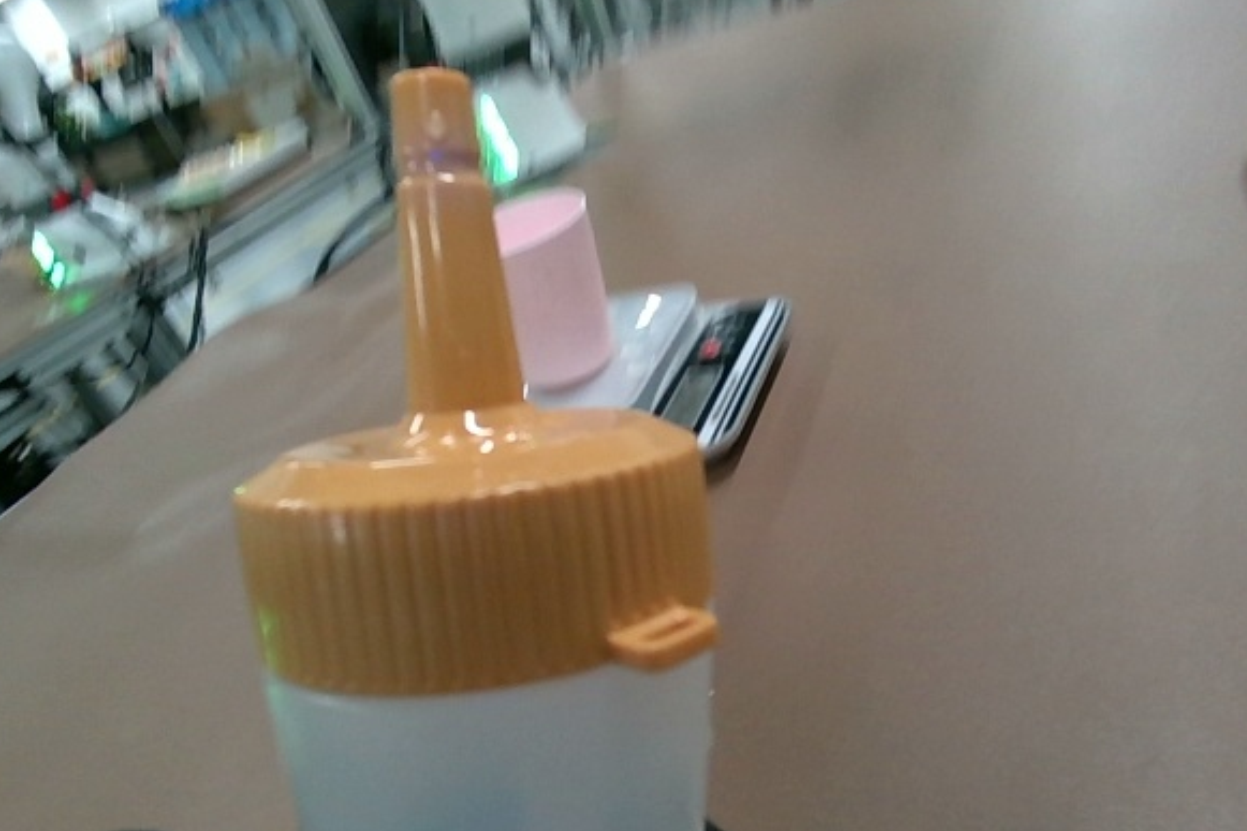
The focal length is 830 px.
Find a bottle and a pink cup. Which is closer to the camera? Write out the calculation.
Bottle: pixel (479, 574), depth ≈ 8.7 cm
Pink cup: pixel (556, 284), depth ≈ 41.1 cm
Compare the depths: 8.7 < 41.1
Closer to the camera: bottle
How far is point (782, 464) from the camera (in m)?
0.397
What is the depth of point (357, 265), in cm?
92.8
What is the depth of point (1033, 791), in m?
0.238
